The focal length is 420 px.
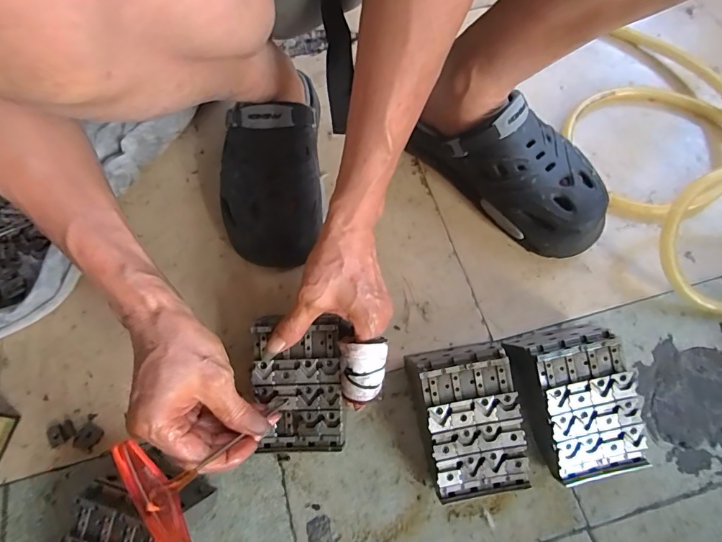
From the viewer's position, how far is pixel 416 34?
282 millimetres

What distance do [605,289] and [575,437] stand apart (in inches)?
7.03

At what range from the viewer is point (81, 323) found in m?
0.470

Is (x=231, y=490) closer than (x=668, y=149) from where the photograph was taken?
Yes

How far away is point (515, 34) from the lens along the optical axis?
359 mm

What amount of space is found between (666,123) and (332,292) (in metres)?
0.517

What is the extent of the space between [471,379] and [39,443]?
16.45 inches

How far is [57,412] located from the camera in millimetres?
426

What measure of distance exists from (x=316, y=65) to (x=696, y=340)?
599 mm

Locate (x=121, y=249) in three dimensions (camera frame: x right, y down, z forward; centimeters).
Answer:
(-17.6, -1.6, 32.0)

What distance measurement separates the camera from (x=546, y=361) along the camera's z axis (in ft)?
1.176

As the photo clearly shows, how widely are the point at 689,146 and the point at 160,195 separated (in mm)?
676

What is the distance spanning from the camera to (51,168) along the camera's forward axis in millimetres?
317

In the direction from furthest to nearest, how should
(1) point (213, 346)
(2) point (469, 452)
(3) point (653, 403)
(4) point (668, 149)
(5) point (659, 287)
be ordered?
(4) point (668, 149) > (5) point (659, 287) > (3) point (653, 403) > (2) point (469, 452) > (1) point (213, 346)

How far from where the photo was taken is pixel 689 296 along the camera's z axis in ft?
1.377

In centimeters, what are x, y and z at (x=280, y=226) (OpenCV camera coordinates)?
(-8.3, -4.6, 44.2)

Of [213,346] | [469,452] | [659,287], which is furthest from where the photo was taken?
[659,287]

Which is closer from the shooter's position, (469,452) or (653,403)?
(469,452)

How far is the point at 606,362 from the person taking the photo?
1.183 feet

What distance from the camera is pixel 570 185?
43.5 centimetres

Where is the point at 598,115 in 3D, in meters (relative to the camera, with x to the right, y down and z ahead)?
(0.312, -0.203, 0.553)

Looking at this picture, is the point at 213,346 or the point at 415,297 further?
the point at 415,297

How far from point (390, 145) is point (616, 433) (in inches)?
12.25
